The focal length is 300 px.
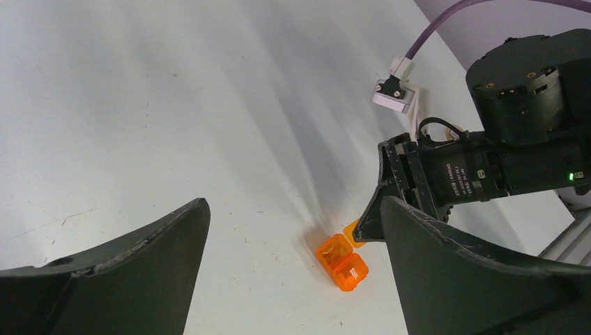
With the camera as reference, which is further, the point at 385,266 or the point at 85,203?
the point at 385,266

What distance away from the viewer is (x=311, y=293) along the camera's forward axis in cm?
33.7

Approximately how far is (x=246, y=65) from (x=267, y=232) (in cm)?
24.8

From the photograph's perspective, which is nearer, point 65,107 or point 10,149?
point 10,149

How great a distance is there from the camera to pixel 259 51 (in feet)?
1.51

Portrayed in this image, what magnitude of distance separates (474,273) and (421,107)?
24.7 cm

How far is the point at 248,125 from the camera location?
0.40 meters

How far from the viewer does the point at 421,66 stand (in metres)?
0.59

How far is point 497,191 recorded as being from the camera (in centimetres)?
24.5

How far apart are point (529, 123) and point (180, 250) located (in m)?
0.23

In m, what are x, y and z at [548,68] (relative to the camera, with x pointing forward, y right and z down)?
(0.182, 0.154, -0.061)

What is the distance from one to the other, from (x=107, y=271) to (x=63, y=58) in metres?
0.39

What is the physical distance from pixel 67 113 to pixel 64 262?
328 millimetres

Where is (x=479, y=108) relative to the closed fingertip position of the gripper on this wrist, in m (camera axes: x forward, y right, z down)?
(0.066, 0.133, -0.062)

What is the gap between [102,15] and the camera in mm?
393

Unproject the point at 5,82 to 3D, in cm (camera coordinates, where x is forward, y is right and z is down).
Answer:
(31.6, -31.0, -9.0)

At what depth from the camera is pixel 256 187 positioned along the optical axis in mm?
366

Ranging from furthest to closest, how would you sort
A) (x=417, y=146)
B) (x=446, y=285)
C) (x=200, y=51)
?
(x=200, y=51)
(x=417, y=146)
(x=446, y=285)

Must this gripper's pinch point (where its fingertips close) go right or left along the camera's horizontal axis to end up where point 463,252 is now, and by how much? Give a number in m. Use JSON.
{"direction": "right", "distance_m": 0.047}

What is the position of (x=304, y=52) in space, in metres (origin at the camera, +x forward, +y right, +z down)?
(0.495, 0.012, -0.190)

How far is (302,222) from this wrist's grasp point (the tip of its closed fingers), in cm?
22.4

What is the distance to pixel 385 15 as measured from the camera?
62.8 centimetres

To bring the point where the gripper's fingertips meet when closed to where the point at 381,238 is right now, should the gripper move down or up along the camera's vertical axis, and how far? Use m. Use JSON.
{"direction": "down", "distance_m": 0.055}

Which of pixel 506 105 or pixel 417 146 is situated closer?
pixel 506 105

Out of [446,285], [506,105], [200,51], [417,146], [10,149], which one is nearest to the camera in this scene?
[446,285]

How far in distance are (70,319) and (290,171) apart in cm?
33.5

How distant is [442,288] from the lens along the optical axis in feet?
0.28
